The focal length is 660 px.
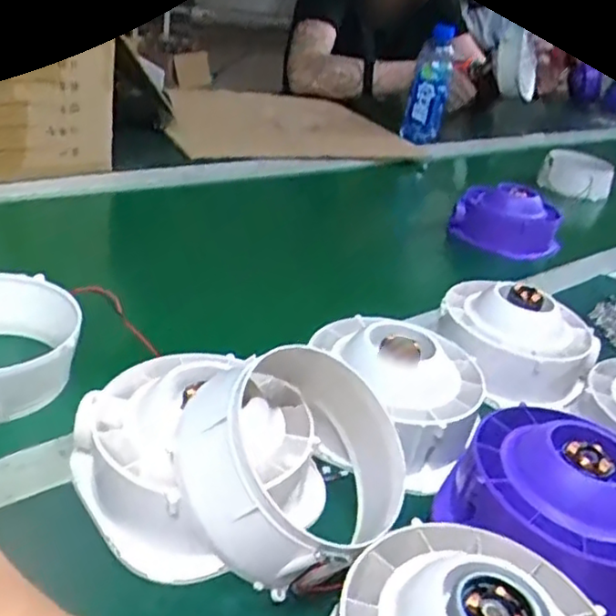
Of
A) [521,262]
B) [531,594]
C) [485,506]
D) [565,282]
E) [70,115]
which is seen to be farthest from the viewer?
[565,282]

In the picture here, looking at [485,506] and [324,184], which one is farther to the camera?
[324,184]

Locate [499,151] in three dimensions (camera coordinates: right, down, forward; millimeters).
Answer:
(421, -343, 1451)

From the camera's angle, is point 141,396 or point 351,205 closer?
point 141,396

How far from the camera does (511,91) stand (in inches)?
51.89

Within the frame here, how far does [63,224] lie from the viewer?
2.652 ft

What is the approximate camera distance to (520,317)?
21.40 inches

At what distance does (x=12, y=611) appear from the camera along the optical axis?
25.9 cm

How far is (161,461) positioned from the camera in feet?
1.145

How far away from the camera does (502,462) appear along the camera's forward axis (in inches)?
15.71

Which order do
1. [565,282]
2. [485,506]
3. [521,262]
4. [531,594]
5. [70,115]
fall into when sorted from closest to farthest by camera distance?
[531,594] → [485,506] → [70,115] → [521,262] → [565,282]

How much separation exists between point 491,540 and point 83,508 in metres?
0.228

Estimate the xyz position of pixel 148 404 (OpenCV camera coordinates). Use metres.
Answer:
(-0.092, 0.056, 0.383)

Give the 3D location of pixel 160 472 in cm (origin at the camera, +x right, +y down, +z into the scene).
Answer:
(-7.7, 8.6, 34.5)

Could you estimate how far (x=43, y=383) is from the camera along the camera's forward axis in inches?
17.50

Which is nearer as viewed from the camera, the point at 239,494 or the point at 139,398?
the point at 239,494

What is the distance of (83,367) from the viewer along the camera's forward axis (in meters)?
0.504

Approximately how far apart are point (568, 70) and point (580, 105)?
10.3 cm

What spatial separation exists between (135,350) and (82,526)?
15.3cm

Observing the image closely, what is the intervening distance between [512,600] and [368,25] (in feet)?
5.079

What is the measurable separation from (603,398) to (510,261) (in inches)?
15.23

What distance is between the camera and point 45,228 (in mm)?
796

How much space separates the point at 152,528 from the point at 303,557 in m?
0.087
